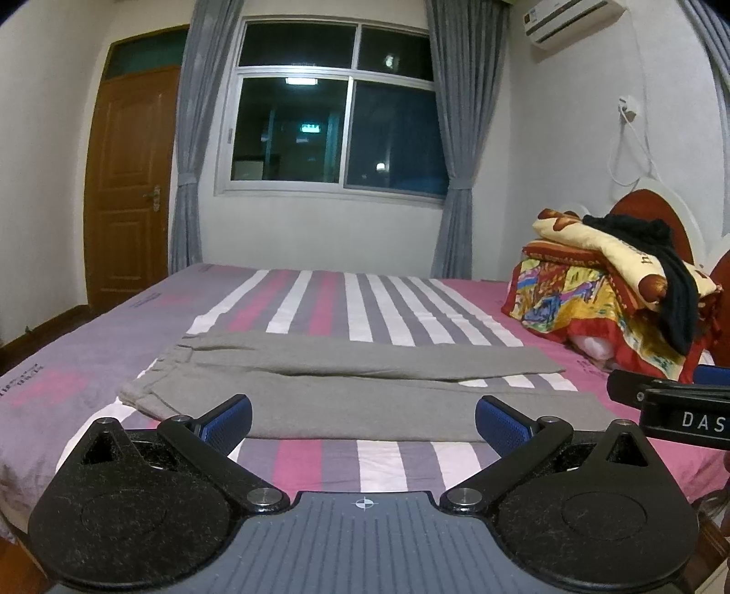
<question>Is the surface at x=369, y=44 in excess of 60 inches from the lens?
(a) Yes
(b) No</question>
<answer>(a) Yes</answer>
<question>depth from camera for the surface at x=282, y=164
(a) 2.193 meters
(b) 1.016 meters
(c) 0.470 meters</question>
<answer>(a) 2.193 meters</answer>
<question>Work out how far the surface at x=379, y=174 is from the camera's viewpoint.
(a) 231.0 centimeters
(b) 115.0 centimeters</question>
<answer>(a) 231.0 centimeters</answer>
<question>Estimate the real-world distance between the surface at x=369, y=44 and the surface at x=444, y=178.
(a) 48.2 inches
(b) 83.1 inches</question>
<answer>(a) 48.2 inches</answer>
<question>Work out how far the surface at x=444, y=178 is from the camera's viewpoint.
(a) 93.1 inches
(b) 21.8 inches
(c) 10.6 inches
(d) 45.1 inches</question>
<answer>(a) 93.1 inches</answer>
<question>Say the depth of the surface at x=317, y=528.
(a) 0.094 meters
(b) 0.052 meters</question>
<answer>(b) 0.052 meters</answer>
